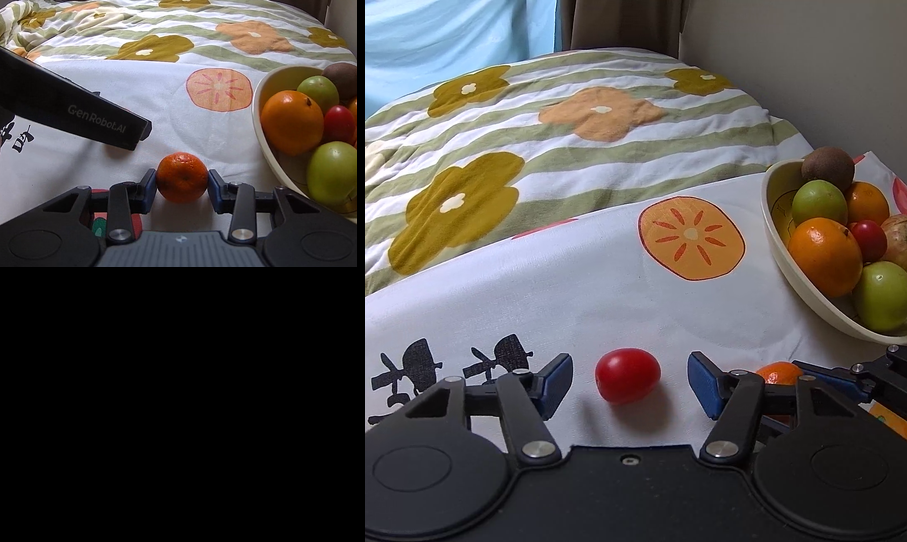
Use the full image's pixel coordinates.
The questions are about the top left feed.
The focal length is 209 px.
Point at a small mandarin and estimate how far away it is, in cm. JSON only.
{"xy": [182, 176], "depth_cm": 12.6}
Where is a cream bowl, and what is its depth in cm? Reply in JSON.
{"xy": [259, 112], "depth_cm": 17.5}
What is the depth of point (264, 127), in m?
0.17
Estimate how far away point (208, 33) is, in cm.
69.3
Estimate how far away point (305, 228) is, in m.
0.05
